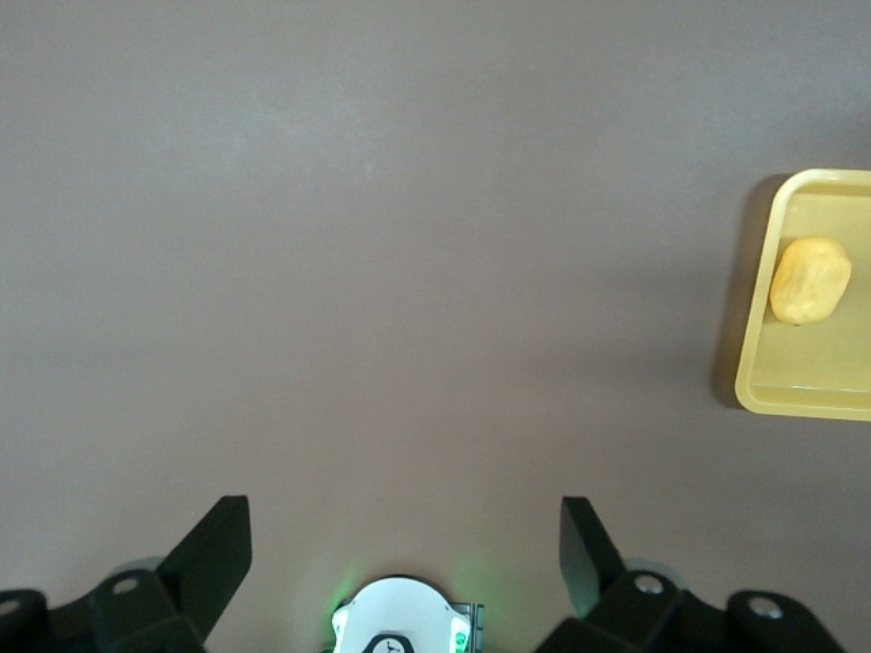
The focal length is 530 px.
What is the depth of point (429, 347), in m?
0.62
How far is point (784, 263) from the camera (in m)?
0.54
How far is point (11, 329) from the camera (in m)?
0.66
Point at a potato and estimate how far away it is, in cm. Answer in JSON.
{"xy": [811, 279], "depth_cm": 52.4}
